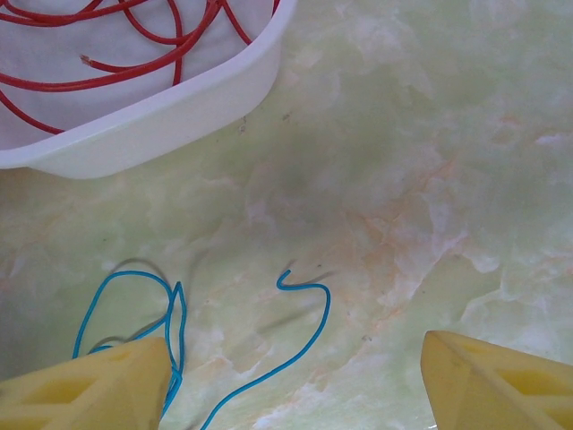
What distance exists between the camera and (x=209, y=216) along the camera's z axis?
0.182 metres

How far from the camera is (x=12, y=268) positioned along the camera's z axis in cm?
17.9

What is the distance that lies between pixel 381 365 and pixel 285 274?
0.211 feet

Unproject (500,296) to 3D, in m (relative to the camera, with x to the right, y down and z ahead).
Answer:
(0.106, 0.041, 0.173)

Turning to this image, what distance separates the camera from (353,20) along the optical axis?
197 millimetres

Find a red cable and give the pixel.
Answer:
[132, 73]

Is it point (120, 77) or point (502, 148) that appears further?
point (502, 148)

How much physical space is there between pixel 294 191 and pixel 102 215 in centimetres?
10.2

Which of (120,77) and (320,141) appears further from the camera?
(320,141)

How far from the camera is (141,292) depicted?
0.176 metres

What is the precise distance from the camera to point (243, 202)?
0.599 feet

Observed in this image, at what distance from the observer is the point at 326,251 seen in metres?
0.178

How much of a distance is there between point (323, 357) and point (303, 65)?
6.10 inches

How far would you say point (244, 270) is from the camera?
177mm

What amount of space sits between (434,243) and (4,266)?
223mm

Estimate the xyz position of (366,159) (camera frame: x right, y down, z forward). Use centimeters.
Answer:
(4.1, -3.0, 18.5)

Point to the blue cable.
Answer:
[329, 302]

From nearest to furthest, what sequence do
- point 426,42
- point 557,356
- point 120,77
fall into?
point 120,77, point 557,356, point 426,42

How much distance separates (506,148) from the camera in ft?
0.606
